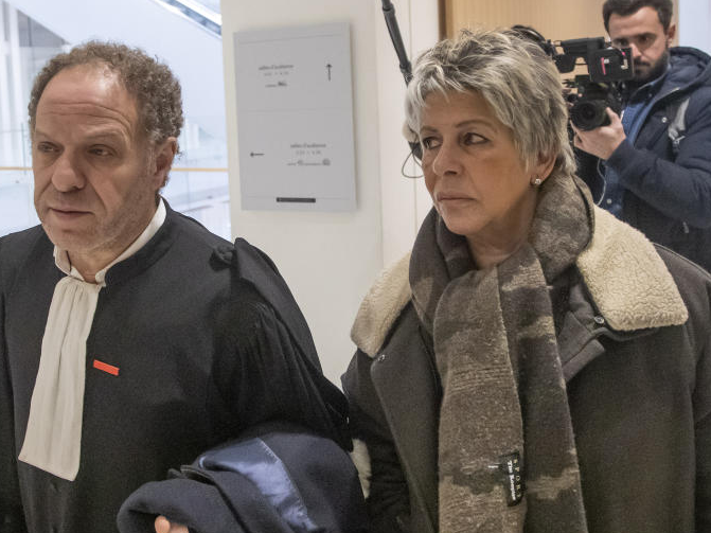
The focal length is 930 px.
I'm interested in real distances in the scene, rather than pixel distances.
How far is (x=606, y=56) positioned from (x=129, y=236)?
1.51 m

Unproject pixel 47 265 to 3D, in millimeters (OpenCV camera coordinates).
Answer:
(-545, -2, 1618)

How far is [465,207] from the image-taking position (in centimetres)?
138

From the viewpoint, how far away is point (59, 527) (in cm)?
152

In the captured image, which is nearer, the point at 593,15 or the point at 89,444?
the point at 89,444

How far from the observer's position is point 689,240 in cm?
258

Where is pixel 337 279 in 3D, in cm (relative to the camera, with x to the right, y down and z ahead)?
(-7, 5, 336)

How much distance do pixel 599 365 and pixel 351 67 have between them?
2083mm

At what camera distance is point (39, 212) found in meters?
1.42

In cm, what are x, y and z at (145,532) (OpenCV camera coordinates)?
(-29, 37, 126)

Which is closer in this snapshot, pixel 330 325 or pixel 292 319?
pixel 292 319

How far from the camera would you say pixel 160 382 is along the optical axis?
1.44 meters

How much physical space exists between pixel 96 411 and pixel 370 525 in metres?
0.48

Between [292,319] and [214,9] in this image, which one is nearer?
[292,319]

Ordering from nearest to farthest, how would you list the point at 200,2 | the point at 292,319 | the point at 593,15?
the point at 292,319 → the point at 593,15 → the point at 200,2

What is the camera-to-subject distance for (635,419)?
1327 millimetres

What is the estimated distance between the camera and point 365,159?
3248mm

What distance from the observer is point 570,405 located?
53.1 inches

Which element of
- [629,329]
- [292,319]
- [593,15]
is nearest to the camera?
[629,329]

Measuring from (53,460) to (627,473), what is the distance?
901 millimetres

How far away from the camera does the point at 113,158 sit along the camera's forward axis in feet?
4.77

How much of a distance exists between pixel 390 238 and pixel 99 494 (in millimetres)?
1953

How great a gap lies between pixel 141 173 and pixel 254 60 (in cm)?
199
